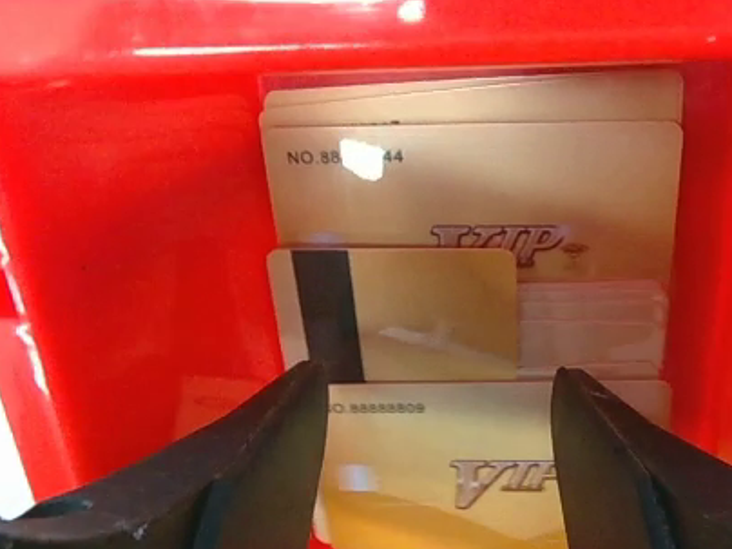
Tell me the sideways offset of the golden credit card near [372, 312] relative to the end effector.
left: 1.3 cm

